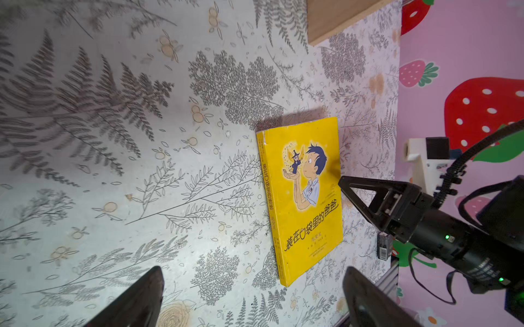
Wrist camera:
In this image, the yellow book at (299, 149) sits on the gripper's right.
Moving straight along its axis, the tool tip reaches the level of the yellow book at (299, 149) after 17.8 centimetres.
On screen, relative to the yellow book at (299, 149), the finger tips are lower.
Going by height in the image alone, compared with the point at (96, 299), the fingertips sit higher.
